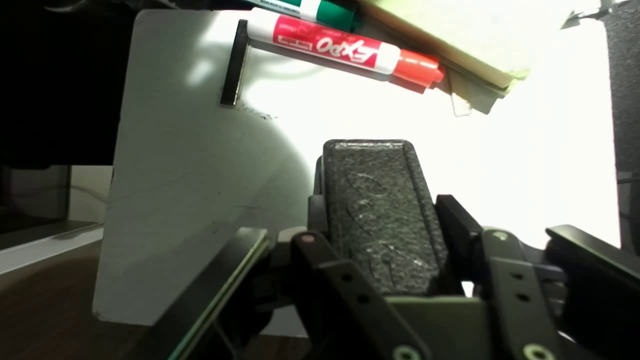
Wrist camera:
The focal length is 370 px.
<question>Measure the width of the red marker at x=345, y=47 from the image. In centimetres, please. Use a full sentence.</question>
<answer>The estimated width of the red marker at x=345, y=47 is 1.7 centimetres.</answer>
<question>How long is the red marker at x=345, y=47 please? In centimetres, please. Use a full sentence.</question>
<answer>The physical length of the red marker at x=345, y=47 comes to roughly 12.0 centimetres.</answer>
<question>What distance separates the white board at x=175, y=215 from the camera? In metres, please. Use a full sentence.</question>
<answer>From where the picture was taken, the white board at x=175, y=215 is about 0.228 metres away.</answer>
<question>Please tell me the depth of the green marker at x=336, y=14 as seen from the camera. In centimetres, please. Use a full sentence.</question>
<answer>Along the camera's viewing axis, the green marker at x=336, y=14 is 21.4 centimetres out.</answer>
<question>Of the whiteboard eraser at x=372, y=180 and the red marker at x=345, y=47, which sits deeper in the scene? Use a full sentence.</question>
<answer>When the whiteboard eraser at x=372, y=180 and the red marker at x=345, y=47 are compared by camera distance, the farther is the red marker.</answer>
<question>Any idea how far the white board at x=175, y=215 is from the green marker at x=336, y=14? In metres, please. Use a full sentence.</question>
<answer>The actual distance between the white board at x=175, y=215 and the green marker at x=336, y=14 is close to 0.155 metres.</answer>
